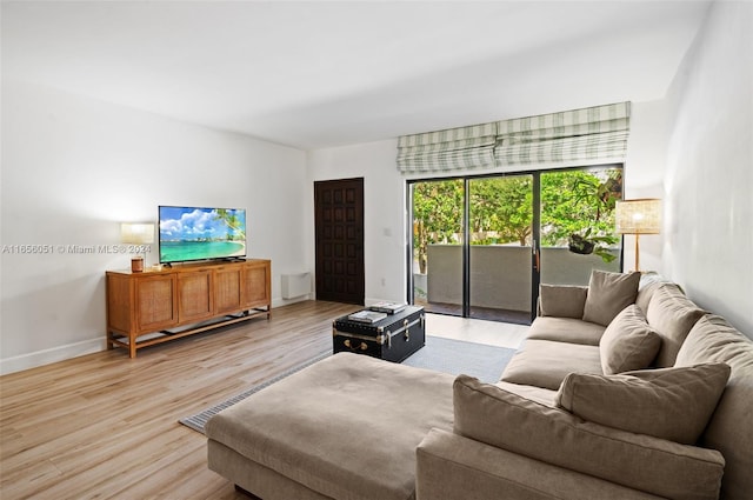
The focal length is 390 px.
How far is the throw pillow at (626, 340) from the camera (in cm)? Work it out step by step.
Edges: (630, 305), (629, 371)
True size ≈ 29.7 cm
Size in the image = √((630 − 629)² + (371 − 305)²) = 66 px
Depth = focal length × true size ÷ size in the image = 390 × 29.7 ÷ 66 = 175.5 cm
